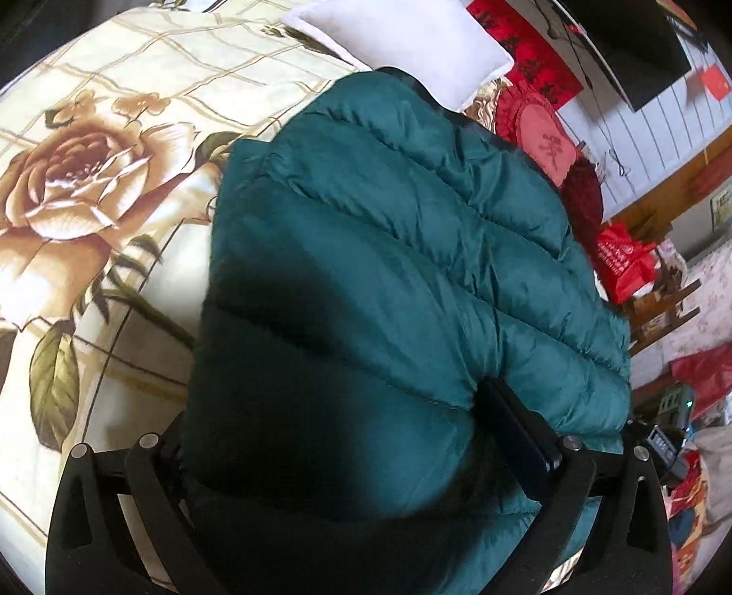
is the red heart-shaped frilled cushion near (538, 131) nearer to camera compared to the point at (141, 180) no
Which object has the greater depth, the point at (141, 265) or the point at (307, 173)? the point at (141, 265)
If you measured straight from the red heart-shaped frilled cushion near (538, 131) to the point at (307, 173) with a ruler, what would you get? 100.7 cm
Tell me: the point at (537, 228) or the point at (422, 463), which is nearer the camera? the point at (422, 463)
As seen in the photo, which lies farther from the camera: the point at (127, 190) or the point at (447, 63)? the point at (447, 63)
